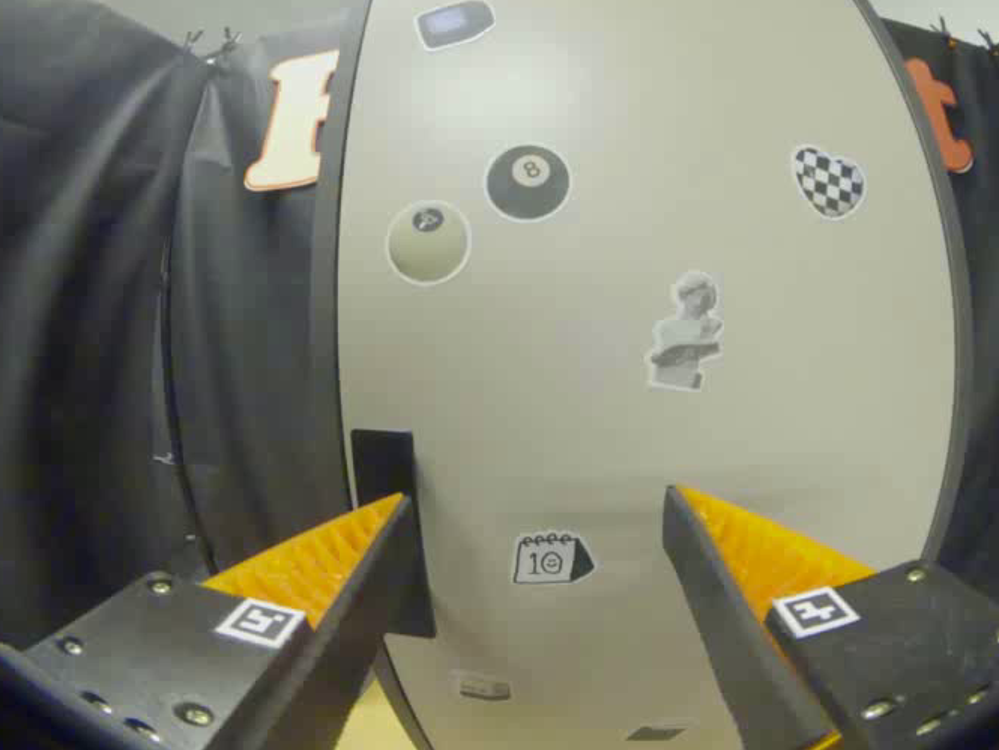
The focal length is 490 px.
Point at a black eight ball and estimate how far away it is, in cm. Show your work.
Location: (529, 182)
Edge pixels: (487, 182), (568, 182)
Apparent size = 568 − 487 = 81 px
Physical size ≈ 4.0 cm
Depth = focal length × physical size ÷ apparent size = 490 × 4.0 ÷ 81 = 24.2 cm
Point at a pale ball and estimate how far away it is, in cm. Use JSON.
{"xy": [428, 241], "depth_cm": 23.4}
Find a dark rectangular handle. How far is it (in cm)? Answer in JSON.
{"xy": [385, 471], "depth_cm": 21.3}
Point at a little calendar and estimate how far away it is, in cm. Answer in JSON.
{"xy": [549, 558], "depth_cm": 20.7}
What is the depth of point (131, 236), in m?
0.598
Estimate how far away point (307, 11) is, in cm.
81.9
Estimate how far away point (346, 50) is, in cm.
26.2
